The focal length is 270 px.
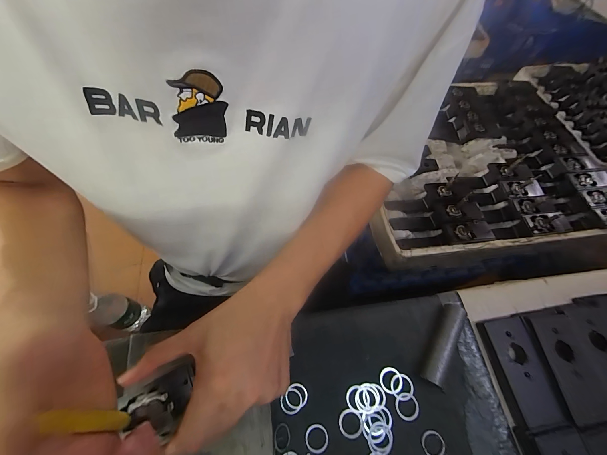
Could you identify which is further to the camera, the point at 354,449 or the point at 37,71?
the point at 354,449

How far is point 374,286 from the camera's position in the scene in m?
0.877

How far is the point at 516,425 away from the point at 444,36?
0.387m

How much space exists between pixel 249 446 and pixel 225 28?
0.339m

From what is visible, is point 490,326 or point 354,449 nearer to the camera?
point 354,449

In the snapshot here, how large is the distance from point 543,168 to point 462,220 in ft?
1.134

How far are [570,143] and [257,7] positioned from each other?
858 millimetres

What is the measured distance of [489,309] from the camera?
347 millimetres

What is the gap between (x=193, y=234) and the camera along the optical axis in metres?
0.313

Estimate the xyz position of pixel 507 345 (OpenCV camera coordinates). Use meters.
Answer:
(0.238, 0.138, 0.314)

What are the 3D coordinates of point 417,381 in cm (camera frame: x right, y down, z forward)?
(12.9, 17.4, 30.5)

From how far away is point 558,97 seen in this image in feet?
3.316

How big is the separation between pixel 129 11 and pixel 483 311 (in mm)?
442

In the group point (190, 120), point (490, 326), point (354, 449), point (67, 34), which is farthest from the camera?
point (490, 326)

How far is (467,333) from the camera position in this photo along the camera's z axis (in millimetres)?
329

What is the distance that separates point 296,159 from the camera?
0.248 meters

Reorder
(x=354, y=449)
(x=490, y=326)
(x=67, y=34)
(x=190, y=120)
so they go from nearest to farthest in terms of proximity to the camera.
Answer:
1. (x=67, y=34)
2. (x=190, y=120)
3. (x=354, y=449)
4. (x=490, y=326)

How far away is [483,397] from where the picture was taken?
302mm

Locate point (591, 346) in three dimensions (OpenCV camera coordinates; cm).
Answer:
(33.1, 13.7, 30.9)

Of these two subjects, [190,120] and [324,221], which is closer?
[190,120]

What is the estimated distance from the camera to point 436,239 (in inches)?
22.51

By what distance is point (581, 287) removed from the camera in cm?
36.8

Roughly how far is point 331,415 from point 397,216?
41.3 cm
